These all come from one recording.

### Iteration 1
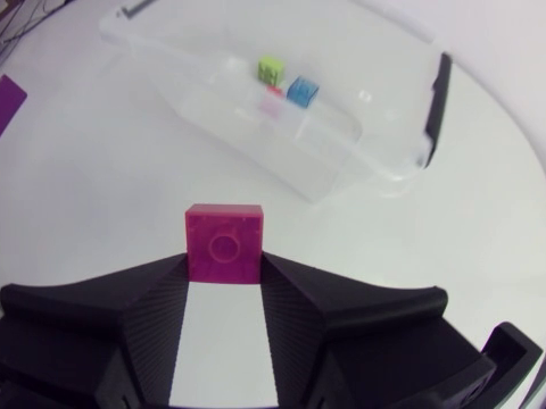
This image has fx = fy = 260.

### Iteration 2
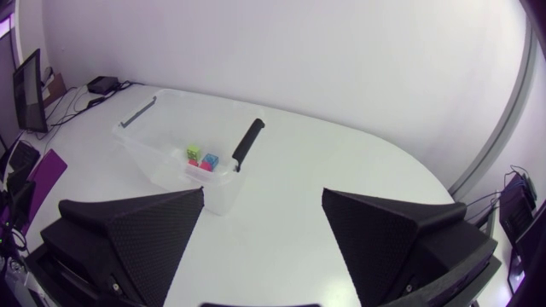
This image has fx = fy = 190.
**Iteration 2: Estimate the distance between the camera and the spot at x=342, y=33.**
46.3 cm

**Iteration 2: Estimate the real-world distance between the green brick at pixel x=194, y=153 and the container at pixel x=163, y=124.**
11.7 cm

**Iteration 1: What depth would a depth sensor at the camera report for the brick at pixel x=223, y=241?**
9.6 cm

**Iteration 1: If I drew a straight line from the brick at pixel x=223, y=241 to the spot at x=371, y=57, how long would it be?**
42.8 cm

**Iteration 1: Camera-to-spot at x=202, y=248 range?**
9.6 cm

